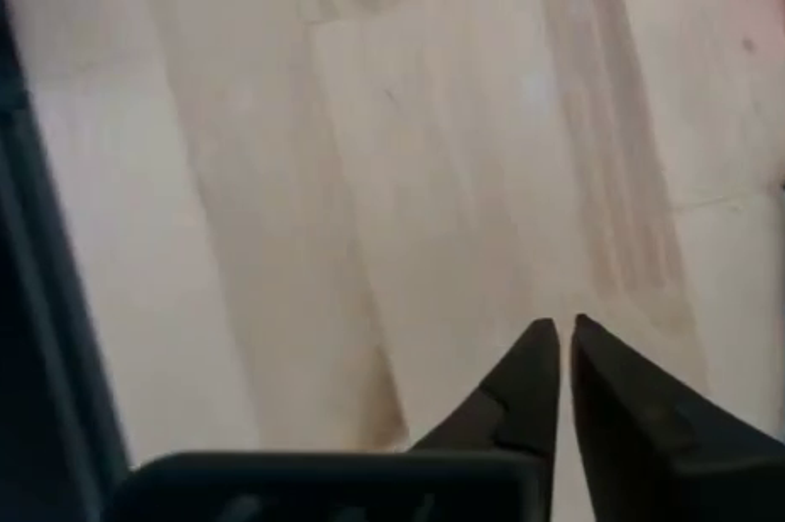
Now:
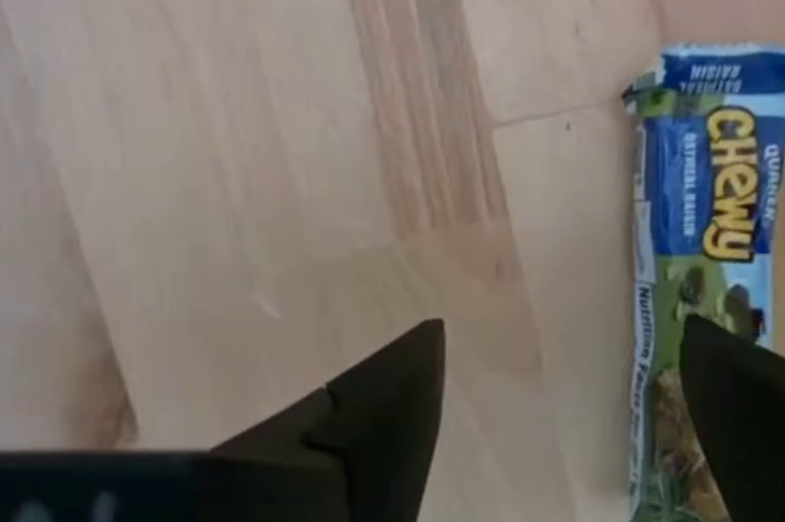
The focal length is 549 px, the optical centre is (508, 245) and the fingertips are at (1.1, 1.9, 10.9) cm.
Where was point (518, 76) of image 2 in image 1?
[694, 170]
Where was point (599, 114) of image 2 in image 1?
[762, 199]
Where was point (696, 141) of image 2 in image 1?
out of view
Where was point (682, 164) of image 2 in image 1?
out of view
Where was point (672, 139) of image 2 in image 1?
out of view
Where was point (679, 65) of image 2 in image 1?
out of view
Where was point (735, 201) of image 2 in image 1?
out of view
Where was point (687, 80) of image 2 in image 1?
out of view
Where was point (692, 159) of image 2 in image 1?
out of view
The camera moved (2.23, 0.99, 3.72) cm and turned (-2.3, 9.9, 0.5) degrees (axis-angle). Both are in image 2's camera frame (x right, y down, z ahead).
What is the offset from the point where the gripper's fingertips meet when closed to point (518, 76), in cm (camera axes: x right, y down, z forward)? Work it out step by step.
Same point in image 1: (694, 170)
Lens distortion: small
Corrected for the turn = (694, 170) rotated by (2.3, -9.9, -0.5) degrees = (593, 150)
Parallax in x = 593 - 518 = 75 px
Pixels from centre = 593 - 508 = 85 px
Depth = (focal length * move right - pixels from centre * move ahead) / parallax = (549 * 2.23 - 85 * 3.72) / 75 = (1224.27 - 316.2) / 75 = 908.07 / 75 = 12.1 cm
Right of the camera = (x - centre x) * depth / focal length = (518 - 508) * 12.1 / 549 = 0.2 cm
Down from the camera = (y - centre y) * depth / focal length = (76 - 245) * 12.1 / 549 = -3.7 cm
From the fingertips = (right, down, depth) - fingertips = (0.2, -3.7, 12.1) - (1.1, 1.9, 10.9) = (-0.9, -5.6, 1.2) cm
Between the fingers? no
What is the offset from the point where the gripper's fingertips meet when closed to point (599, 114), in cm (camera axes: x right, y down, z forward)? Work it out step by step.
Same point in image 1: (762, 199)
Lens distortion: small
Corrected for the turn = (762, 199) rotated by (2.3, -9.9, -0.5) degrees = (655, 178)
Parallax in y = 178 - 114 = 64 px
Pixels from centre = 178 - 245 = -67 px
Depth = (focal length * move down - pixels from centre * move ahead) / parallax = (549 * 0.99 - (-67) * 3.72) / 64 = (543.51 - (-249.24)) / 64 = 792.75 / 64 = 12.4 cm
Right of the camera = (x - centre x) * depth / focal length = (599 - 508) * 12.4 / 549 = 2.1 cm
Down from the camera = (y - centre y) * depth / focal length = (114 - 245) * 12.4 / 549 = -3.0 cm
From the fingertips = (right, down, depth) - fingertips = (2.1, -3.0, 12.4) - (1.1, 1.9, 10.9) = (1.0, -4.9, 1.5) cm
Between the fingers? no
